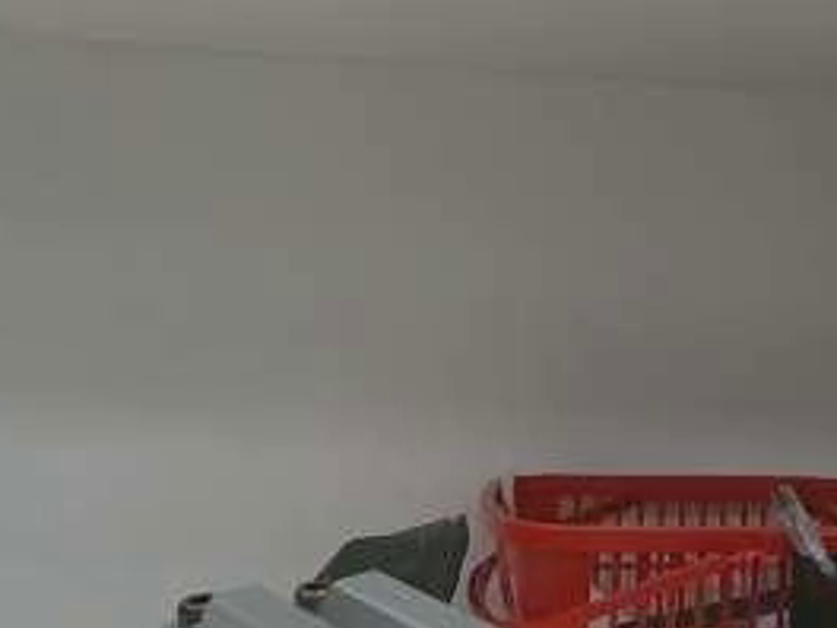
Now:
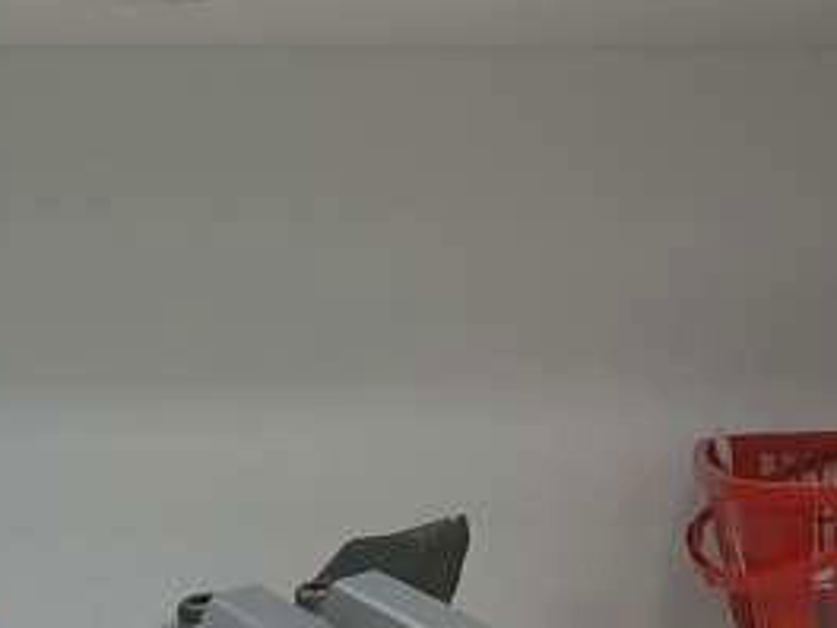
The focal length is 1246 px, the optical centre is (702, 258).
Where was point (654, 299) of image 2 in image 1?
[456, 331]
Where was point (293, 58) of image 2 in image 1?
[79, 54]
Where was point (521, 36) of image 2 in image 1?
[328, 47]
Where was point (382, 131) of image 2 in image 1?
[172, 138]
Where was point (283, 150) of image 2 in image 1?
[61, 151]
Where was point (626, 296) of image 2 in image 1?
[426, 326]
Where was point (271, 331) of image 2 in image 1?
[33, 344]
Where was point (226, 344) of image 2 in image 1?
out of view
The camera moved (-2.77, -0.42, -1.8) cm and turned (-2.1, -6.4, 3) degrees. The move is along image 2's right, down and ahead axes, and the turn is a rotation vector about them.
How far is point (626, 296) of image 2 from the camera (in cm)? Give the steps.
Match in image 1: (426, 326)
Lens distortion: small
Corrected for the turn = (426, 326) rotated by (2.1, 6.4, -3) degrees = (572, 290)
Disparity in x = 572 - 626 = -54 px
Pixels from centre = 572 - 702 = -130 px
Depth = (focal length · move right - pixels from centre · move ahead) / disparity = (1246 · (-2.77) - (-130) · (-1.8)) / (-54) = (-3451.42 - 234) / (-54) = -3685.42 / (-54) = 68.2 cm
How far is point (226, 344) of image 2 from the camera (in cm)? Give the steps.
Match in image 1: out of view, so can't triangulate
Estimated depth ≈ 65.1 cm
